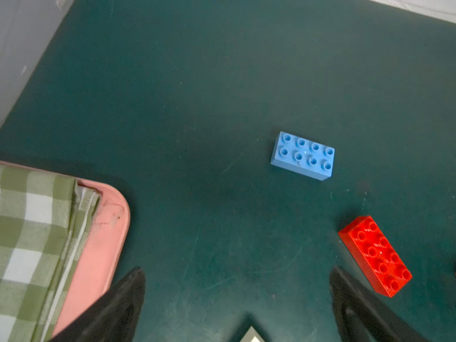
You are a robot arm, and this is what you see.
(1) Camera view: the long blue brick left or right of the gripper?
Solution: right
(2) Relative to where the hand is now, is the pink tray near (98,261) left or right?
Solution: left
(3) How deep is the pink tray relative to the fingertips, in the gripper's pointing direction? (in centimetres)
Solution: 6.2 cm
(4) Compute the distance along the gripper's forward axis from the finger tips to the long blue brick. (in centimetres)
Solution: 13.0 cm
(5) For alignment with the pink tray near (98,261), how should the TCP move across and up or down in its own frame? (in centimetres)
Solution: 12.6 cm left, then 6.0 cm down
